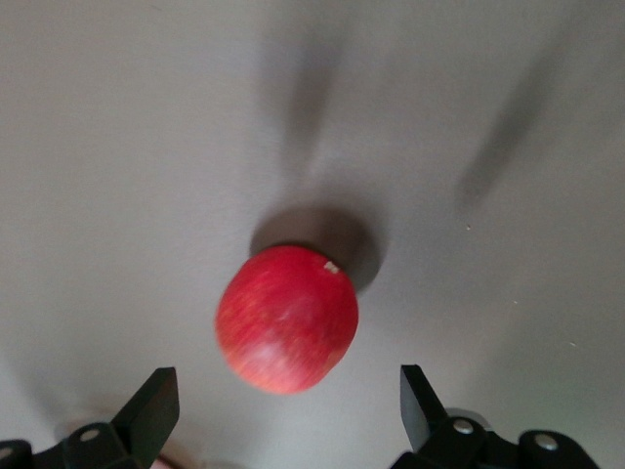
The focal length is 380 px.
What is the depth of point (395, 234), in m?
0.21
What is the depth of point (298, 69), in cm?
16.5
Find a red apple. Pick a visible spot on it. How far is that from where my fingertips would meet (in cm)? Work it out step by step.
Where the fingertips would meet: pixel (289, 373), depth ≈ 16.4 cm
Red apple: pixel (287, 312), depth ≈ 18.1 cm
Forward = object depth - fingertip depth = 18.1 - 16.4 = 1.7 cm
Right of the fingertips ≈ -0.2 cm
Down from the fingertips ≈ -2.3 cm
Total distance = sqrt(forward^2 + right^2 + down^2) = sqrt(1.7^2 + (-0.2)^2 + (-2.3)^2) = 2.9 cm
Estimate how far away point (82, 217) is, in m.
0.24
